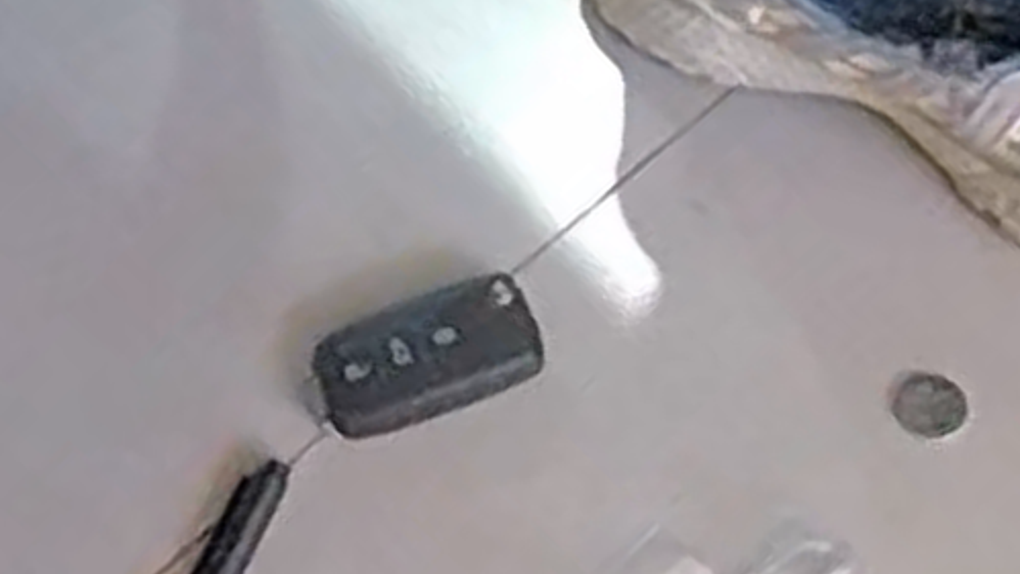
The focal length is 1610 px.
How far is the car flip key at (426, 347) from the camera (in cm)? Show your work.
Edges: (316, 396), (535, 318)
True span ≈ 6.8 cm
Span in pixels = √((535 - 316)² + (396 - 318)²) = 232 px
Depth = focal length × true span / span in pixels = 1610 × 6.8 / 232 = 47.2 cm
